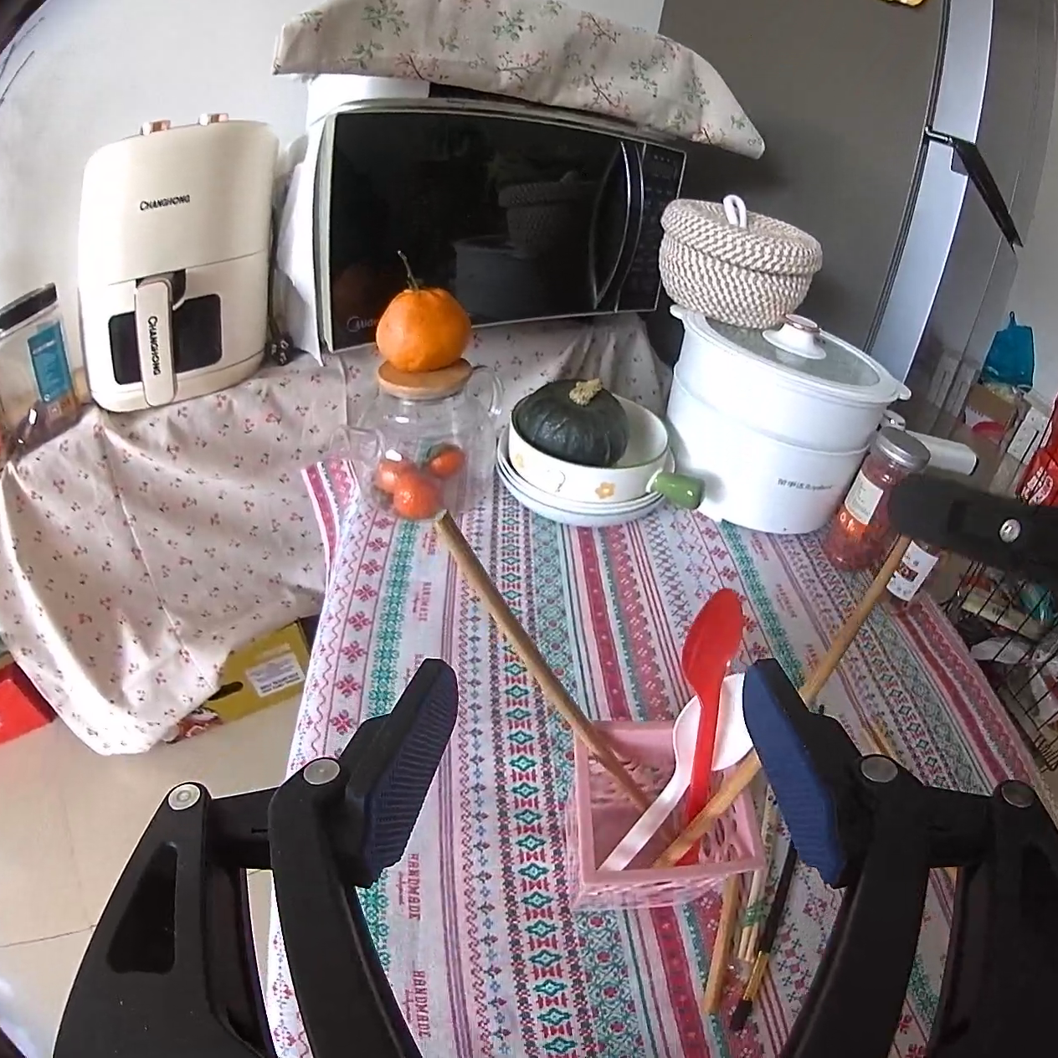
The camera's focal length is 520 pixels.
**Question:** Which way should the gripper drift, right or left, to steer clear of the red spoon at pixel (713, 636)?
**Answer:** left

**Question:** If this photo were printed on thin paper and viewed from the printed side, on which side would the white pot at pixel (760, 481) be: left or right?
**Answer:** right

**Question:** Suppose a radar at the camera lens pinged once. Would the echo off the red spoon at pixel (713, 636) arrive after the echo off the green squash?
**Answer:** no

